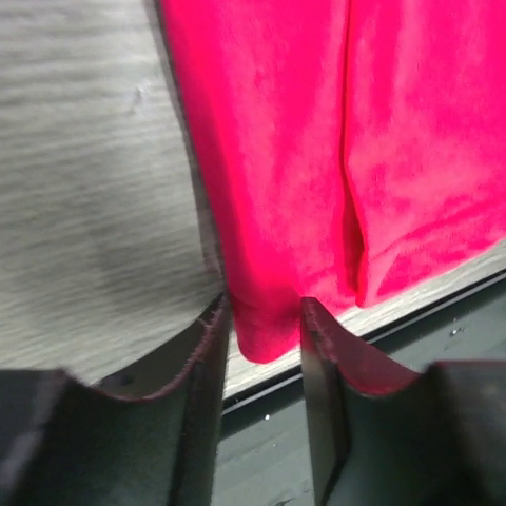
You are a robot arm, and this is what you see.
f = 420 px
**Does the cloth @ column 361, row 129 lie left or right of the jaws?**
The answer is right.

**How far forward until the jaws are level with the cloth @ column 361, row 129, in mm?**
Approximately 45 mm.

